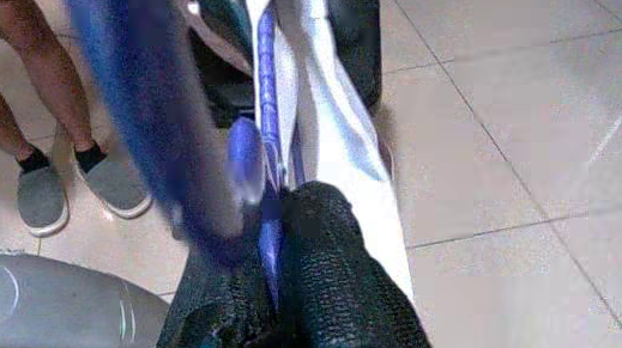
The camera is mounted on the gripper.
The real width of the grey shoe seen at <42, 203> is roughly 11 cm.
